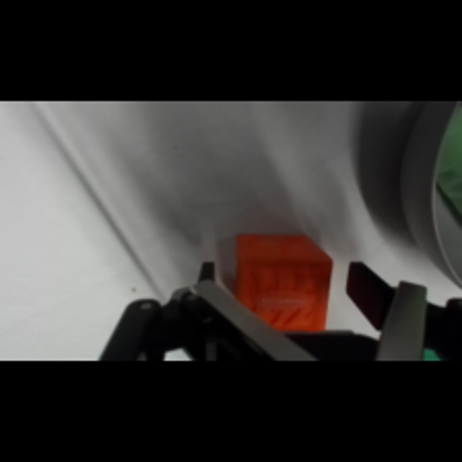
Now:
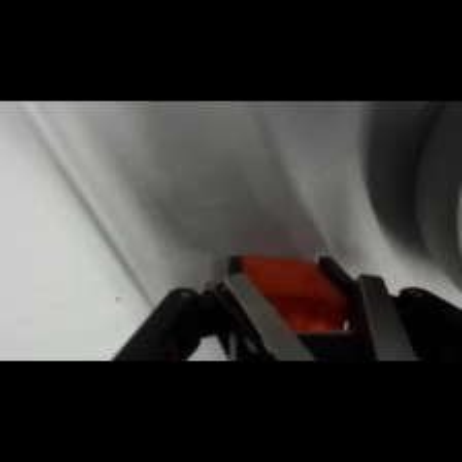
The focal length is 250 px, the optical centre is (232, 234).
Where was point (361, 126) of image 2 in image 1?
[352, 125]
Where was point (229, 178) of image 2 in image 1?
[231, 175]
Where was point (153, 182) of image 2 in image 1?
[160, 180]
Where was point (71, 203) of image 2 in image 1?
[83, 201]
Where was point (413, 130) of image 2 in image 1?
[399, 128]
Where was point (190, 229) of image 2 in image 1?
[195, 224]
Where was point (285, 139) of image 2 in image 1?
[282, 138]
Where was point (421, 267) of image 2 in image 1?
[409, 254]
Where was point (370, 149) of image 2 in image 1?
[360, 146]
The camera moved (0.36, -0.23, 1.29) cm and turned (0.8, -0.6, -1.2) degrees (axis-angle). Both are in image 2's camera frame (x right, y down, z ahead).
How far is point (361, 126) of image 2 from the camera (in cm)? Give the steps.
Match in image 1: (352, 125)
Lens distortion: small
With the camera's turn undone = (352, 125) rotated by (-0.8, 0.6, 1.2) degrees = (357, 131)
Shift in y = 131 - 126 = 5 px, too small to triangulate
Depth by eye ≈ 15.5 cm
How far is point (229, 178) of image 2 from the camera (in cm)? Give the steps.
Match in image 1: (231, 175)
Lens distortion: small
With the camera's turn undone = (231, 175) rotated by (-0.8, 0.6, 1.2) degrees = (235, 179)
Shift in x = 235 - 229 = 6 px, too small to triangulate
Depth by eye ≈ 16.3 cm
